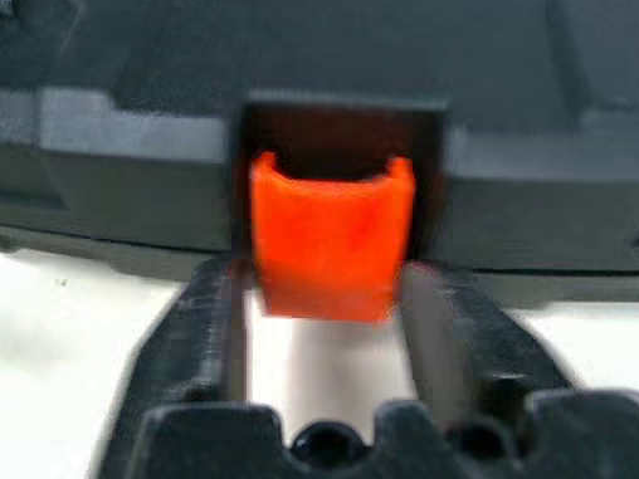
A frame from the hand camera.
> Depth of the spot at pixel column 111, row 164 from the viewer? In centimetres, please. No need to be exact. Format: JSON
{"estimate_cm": 9}
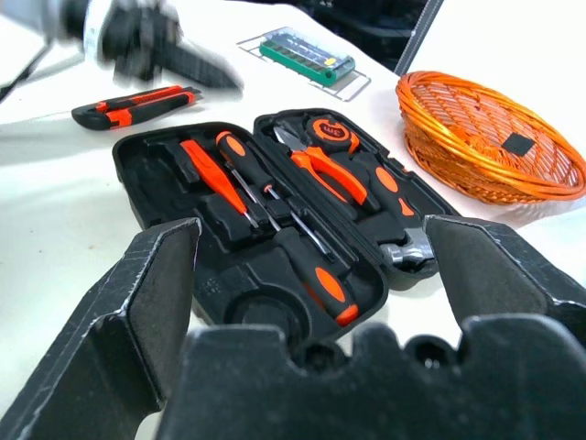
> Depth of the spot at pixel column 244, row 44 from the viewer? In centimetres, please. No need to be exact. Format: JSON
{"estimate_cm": 63}
